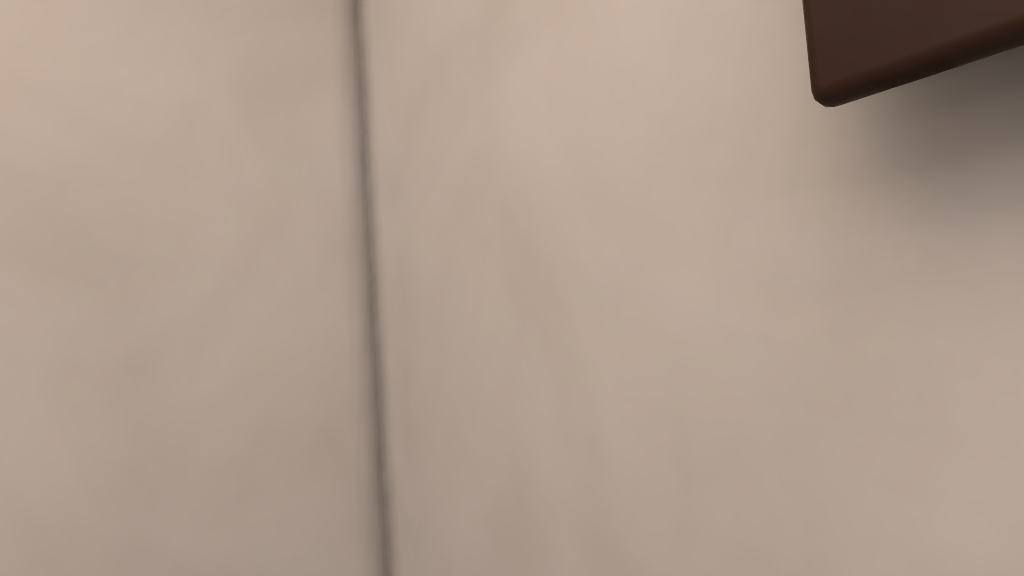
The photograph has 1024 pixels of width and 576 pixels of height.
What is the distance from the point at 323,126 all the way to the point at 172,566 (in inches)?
23.57

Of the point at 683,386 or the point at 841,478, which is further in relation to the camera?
the point at 683,386

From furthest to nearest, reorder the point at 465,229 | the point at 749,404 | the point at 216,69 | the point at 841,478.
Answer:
the point at 216,69 > the point at 465,229 > the point at 749,404 > the point at 841,478

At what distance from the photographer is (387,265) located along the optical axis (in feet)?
3.580

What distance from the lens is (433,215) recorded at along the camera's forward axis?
0.983m

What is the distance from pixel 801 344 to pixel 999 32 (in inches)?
9.40

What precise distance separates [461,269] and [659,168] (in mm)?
331

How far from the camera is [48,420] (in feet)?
2.941

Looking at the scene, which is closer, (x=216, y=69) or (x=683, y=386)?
(x=683, y=386)

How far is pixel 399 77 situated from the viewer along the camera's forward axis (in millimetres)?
1056

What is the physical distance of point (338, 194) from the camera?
3.677 feet

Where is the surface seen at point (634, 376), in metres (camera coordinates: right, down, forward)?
(0.106, 0.076, 0.689)

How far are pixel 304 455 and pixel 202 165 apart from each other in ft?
1.305

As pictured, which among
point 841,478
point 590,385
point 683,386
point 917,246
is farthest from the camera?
point 590,385

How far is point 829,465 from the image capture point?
0.534 m

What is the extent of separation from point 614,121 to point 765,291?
0.220 m

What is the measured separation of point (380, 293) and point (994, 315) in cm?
80.3

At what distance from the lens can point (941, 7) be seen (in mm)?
396

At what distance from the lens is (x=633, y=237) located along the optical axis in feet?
2.260

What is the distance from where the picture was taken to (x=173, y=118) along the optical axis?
1.007m

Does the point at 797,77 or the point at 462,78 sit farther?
the point at 462,78

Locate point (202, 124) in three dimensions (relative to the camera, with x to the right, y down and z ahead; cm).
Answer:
(-39.7, -21.0, 102.6)

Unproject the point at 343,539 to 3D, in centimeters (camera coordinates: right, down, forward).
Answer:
(-22.6, 33.7, 107.2)
